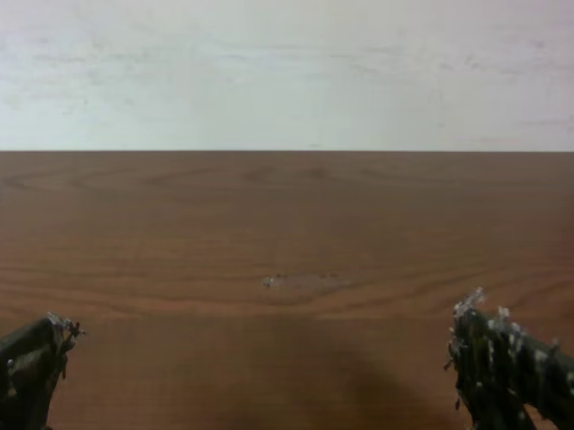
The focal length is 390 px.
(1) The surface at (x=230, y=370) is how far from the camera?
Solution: 0.277 metres
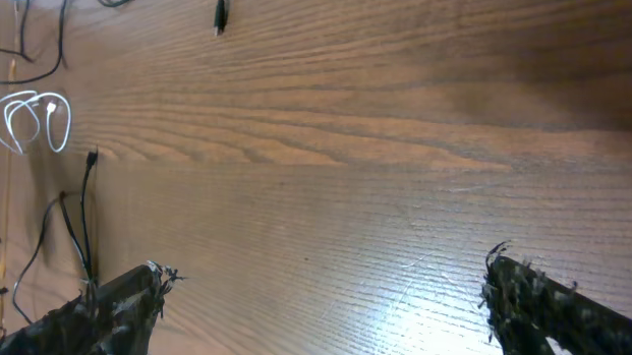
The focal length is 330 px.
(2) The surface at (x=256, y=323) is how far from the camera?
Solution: 0.288 metres
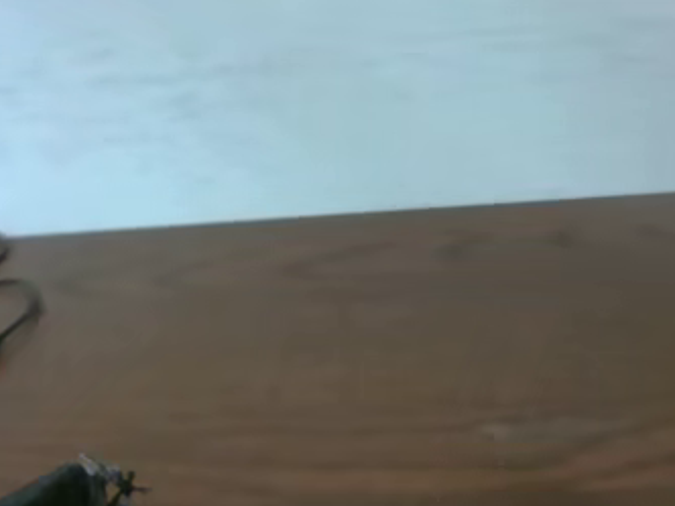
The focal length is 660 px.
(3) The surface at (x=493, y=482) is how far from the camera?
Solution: 0.318 metres
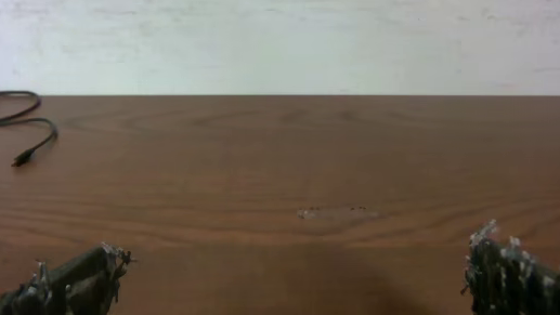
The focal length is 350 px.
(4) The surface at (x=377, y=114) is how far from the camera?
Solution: 0.550 metres
